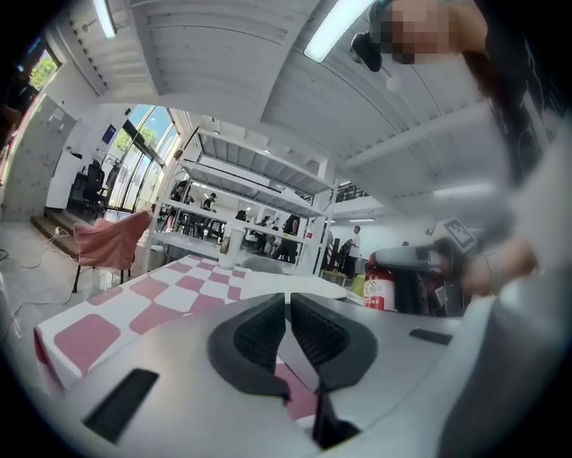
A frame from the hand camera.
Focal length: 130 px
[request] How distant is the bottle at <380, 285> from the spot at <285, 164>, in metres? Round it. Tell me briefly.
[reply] Somewhere around 1.7m.
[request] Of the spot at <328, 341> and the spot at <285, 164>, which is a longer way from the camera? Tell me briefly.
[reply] The spot at <285, 164>, by depth.
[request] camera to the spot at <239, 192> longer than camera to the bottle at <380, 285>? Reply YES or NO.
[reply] YES.
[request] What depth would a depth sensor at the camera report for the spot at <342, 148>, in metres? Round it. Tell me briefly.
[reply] 2.3m from the camera.
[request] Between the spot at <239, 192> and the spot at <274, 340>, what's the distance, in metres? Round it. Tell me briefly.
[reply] Best guess: 2.0m.
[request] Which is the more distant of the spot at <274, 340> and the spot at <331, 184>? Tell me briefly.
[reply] The spot at <331, 184> is the more distant one.
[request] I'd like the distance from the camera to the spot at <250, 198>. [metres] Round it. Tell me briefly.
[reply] Somewhere near 2.0m.
